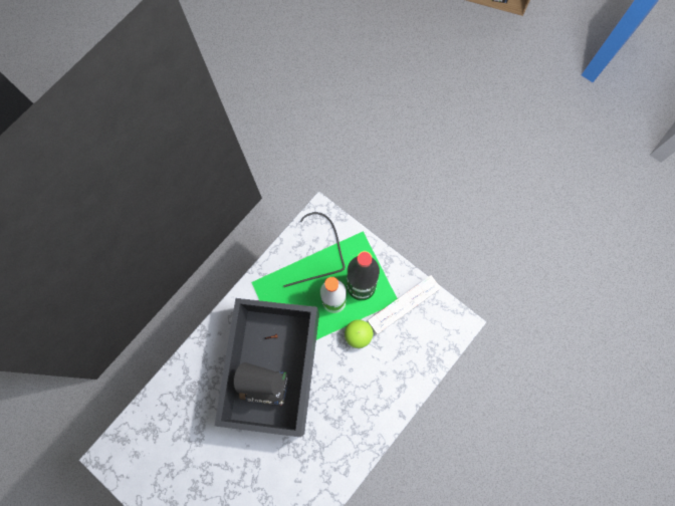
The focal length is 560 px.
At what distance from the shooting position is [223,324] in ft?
4.807

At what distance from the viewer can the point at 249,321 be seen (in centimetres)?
146.0

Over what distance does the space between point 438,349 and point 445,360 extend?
0.032m

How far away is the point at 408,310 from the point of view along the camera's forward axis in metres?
1.430

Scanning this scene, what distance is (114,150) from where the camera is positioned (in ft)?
4.262

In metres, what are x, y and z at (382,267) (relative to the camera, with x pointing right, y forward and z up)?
(0.119, 1.497, -0.039)

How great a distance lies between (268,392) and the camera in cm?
125.9

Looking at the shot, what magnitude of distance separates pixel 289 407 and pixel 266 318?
0.231 meters

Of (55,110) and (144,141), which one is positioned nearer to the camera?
(55,110)

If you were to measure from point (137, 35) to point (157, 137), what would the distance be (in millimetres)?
323

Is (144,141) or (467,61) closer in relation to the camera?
(144,141)

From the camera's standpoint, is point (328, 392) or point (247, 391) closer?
point (247, 391)

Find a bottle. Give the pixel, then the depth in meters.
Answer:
(333,295), 1.299 meters

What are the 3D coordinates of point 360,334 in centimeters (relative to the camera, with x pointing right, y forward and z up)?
(5.5, 138.6, -20.2)

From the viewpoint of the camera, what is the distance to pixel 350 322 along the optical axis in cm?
141.8

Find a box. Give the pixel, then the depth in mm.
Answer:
[404,305], 1433 mm

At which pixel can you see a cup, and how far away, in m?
[257, 380], 1.264 m

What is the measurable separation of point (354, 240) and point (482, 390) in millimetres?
917

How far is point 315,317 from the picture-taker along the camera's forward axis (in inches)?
52.93

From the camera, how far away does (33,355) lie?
161.1 centimetres
